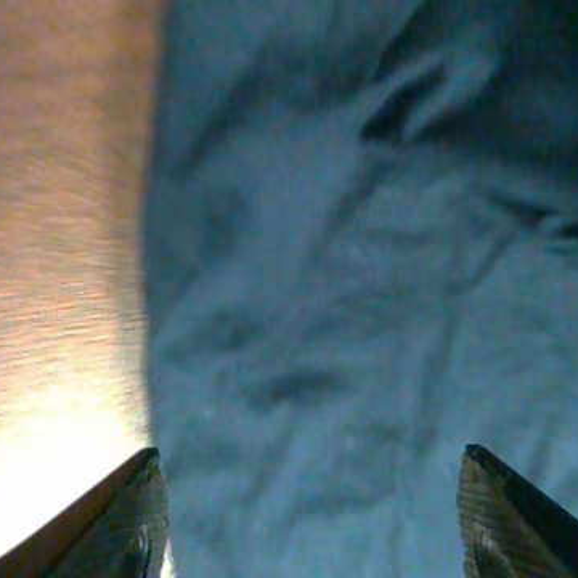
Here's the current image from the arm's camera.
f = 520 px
**Question:** I need to line up with the cloth near (487, 207). How far sideways?
A) right by 0.049 meters B) left by 0.049 meters
**Answer:** A

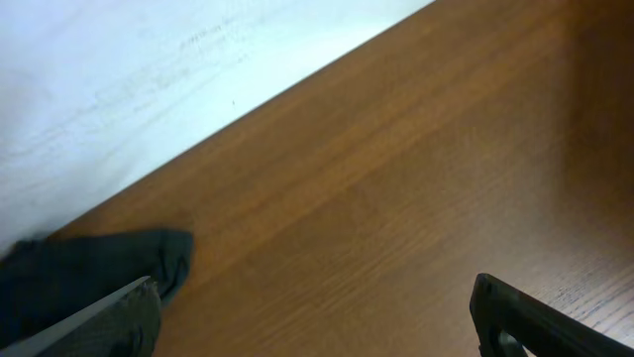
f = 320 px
**Question:** I need to line up with the cloth near (60, 274). How far sideways?
A) left by 0.266 meters B) right by 0.266 meters
**Answer:** A

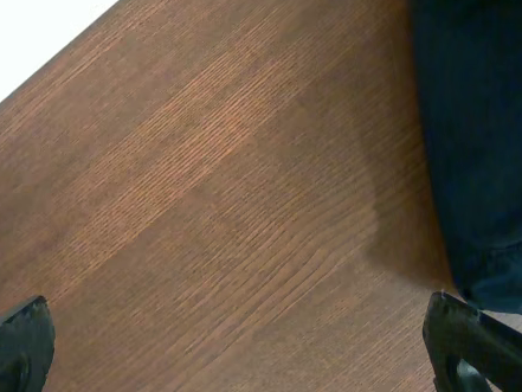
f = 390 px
**Question:** I need to line up with the navy cloth near (517, 23). How far sideways?
A) right by 0.173 meters B) left by 0.173 meters
**Answer:** A

